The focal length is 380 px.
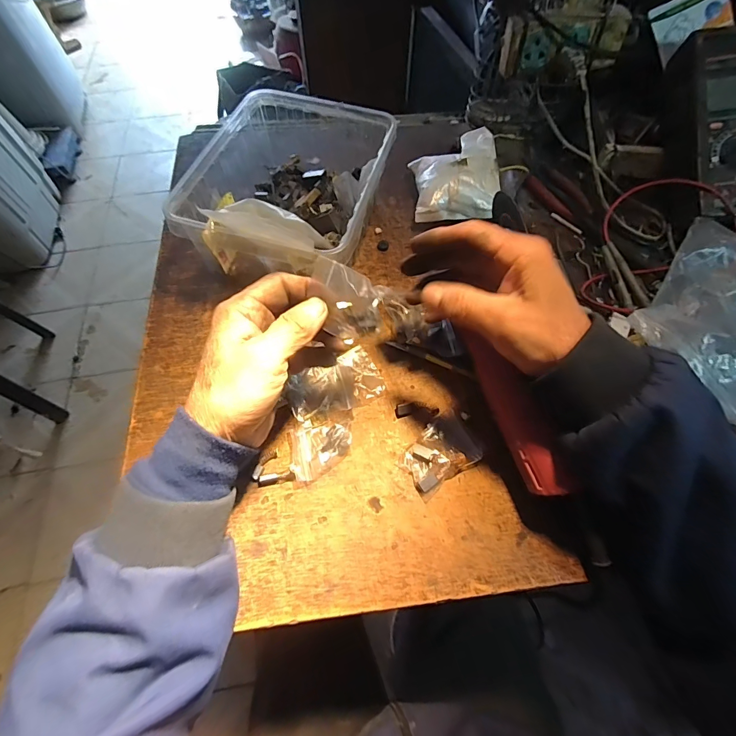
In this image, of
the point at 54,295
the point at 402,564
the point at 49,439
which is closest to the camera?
the point at 402,564

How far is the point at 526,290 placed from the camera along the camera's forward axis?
24.5 cm

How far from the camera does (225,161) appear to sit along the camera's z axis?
0.401 m

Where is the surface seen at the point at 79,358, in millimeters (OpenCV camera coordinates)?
(-950, -33, 1264)

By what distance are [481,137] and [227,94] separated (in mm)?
1777

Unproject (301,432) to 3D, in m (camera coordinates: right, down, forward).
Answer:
(-0.060, 0.057, 0.343)

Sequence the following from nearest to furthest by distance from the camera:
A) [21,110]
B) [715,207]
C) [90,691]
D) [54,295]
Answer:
[90,691] < [715,207] < [54,295] < [21,110]

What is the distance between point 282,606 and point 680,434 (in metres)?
0.290

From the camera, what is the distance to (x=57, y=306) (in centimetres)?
138.2

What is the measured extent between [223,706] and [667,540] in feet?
3.756

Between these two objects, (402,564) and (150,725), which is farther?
(402,564)

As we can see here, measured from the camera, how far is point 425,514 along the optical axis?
0.317 m

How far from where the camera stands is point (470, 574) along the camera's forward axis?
0.299 m

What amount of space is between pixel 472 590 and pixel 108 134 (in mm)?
2371

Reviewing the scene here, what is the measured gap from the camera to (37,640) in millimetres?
209

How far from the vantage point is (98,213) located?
1.595m

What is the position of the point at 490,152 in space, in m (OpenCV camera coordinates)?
(0.145, -0.254, 0.452)

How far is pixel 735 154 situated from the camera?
0.427 meters

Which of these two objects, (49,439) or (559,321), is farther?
(49,439)

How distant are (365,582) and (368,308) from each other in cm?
20.8

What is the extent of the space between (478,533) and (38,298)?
1683 mm

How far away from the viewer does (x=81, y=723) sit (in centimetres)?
20.3

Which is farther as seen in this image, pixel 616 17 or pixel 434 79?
pixel 434 79
